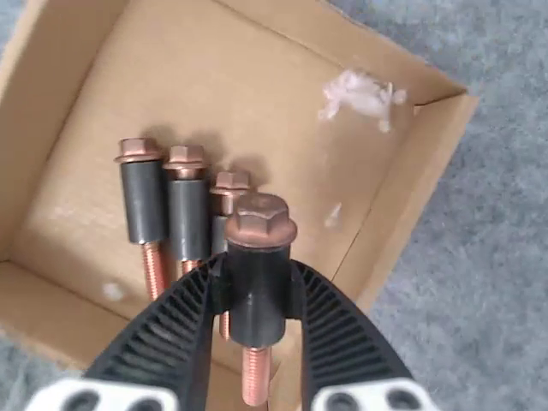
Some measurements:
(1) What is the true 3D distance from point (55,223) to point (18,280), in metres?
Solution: about 0.030 meters
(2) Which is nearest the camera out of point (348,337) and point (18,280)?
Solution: point (348,337)
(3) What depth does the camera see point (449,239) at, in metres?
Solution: about 0.185 meters
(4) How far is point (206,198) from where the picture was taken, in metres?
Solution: about 0.172 meters
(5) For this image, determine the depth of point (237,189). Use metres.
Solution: about 0.170 meters
